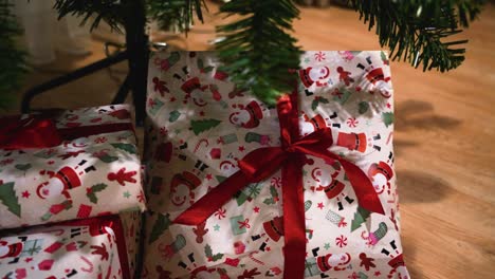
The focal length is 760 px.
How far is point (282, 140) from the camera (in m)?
0.928
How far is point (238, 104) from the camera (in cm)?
96.0
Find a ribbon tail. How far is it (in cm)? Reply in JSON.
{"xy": [213, 200], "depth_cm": 90.9}
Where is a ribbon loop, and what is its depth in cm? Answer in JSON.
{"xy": [261, 163], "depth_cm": 90.6}
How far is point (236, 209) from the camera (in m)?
0.913
